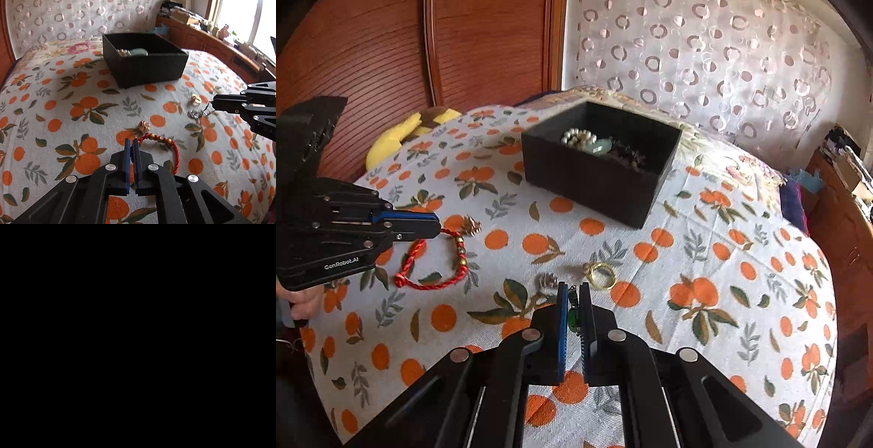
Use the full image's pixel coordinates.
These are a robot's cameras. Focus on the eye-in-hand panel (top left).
Where along the depth axis is the bed at pixel (48,115), counting from the camera?
Approx. 0.146 m.

What's the depth of the surface at (189,68) in this frame?
Approx. 0.283 m.

Camera distance of the surface at (186,118)?
Approx. 0.175 m.

the surface at (73,82) further from lens than the surface at (96,162)
Answer yes or no.
Yes.

